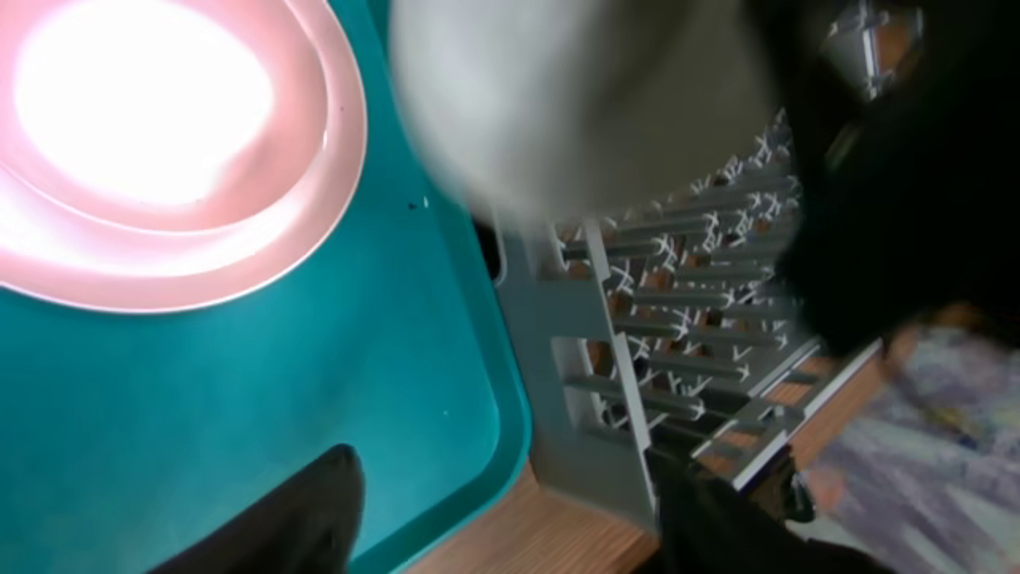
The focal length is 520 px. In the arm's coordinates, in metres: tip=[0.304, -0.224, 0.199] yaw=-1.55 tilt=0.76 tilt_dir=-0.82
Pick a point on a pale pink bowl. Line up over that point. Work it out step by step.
Pale pink bowl: at (86, 262)
Going straight down, the gripper lands at: (277, 358)
Error right in the picture ≈ -0.077 m
Error up in the picture ≈ 0.046 m
Picture right, in the arm's axes = (cos(yaw), sin(yaw)) = (cos(-1.55), sin(-1.55)) = (0.021, -1.000)
Picture up, in the arm's axes = (-sin(yaw), cos(yaw)) = (1.000, 0.021)
Move = error right * picture right + error up * picture up = -0.077 * (0.021, -1.000) + 0.046 * (1.000, 0.021) = (0.044, 0.078) m
Target = tip + move = (0.304, -0.224) + (0.044, 0.078) = (0.348, -0.146) m
Length of the move = sqrt(0.044^2 + 0.078^2) = 0.090 m
Lined up to begin with (within 0.02 m)? 0.090 >= 0.02, so no
